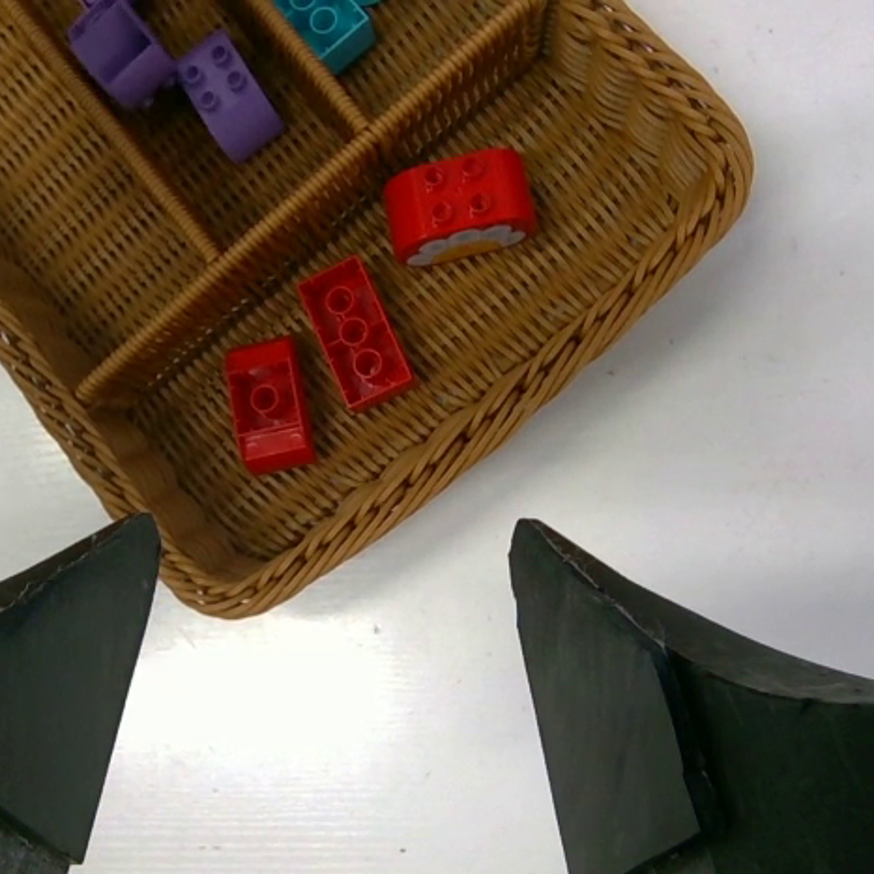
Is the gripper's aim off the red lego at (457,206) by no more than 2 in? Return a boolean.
false
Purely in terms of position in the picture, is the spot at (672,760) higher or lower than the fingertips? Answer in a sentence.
The spot at (672,760) is lower in the picture.
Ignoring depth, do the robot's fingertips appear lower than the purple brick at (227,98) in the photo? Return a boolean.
True.
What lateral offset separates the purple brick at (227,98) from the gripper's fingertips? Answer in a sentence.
Measured left/right from the fingertips, the purple brick at (227,98) sits 2.3 in left.
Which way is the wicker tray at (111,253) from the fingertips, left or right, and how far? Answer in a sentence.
Centering the tool tip on the wicker tray at (111,253) calls for a sideways translation of 4.9 in left.
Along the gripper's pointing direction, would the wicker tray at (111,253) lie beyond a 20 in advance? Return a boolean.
false
